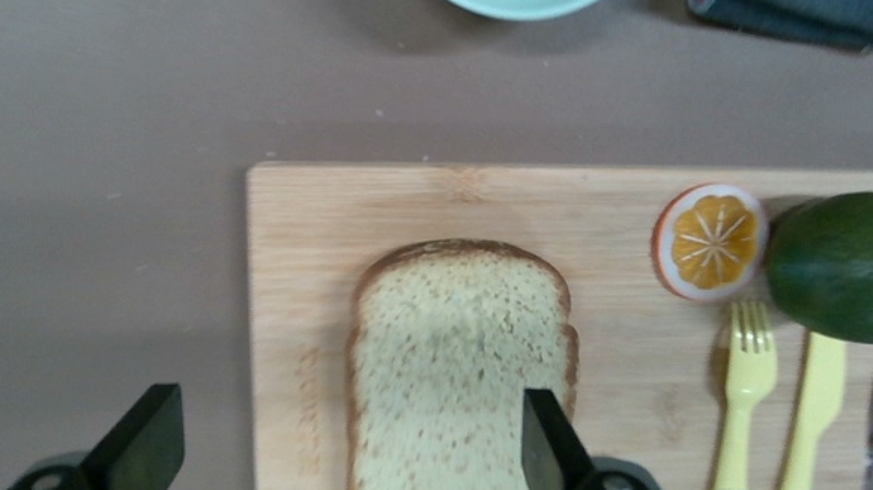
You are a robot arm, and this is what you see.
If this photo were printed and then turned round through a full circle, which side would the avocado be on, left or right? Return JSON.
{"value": "right"}
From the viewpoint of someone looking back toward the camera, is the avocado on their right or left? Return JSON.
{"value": "left"}
